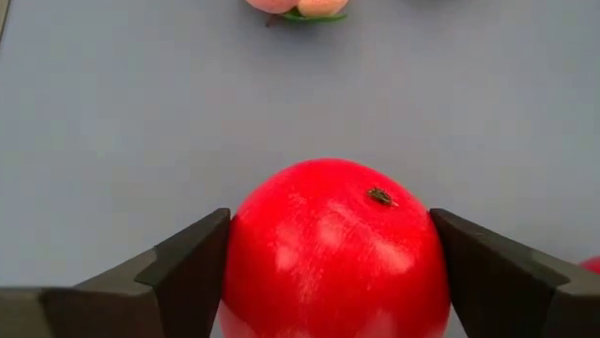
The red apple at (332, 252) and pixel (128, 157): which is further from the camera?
Looking at the red apple at (332, 252) and pixel (128, 157), the one further back is pixel (128, 157).
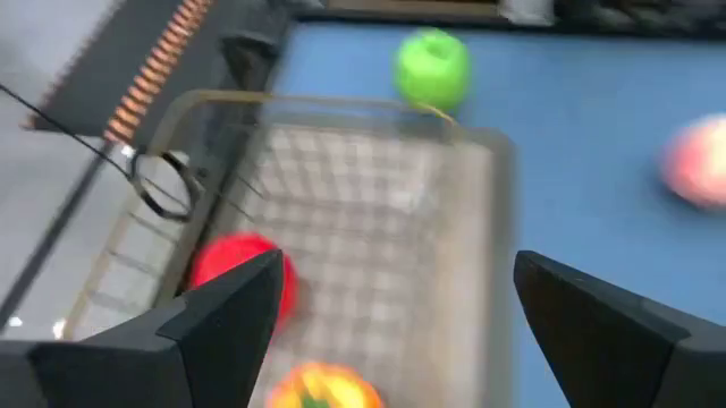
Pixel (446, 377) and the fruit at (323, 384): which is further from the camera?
Looking at pixel (446, 377) and the fruit at (323, 384), the one further back is pixel (446, 377).
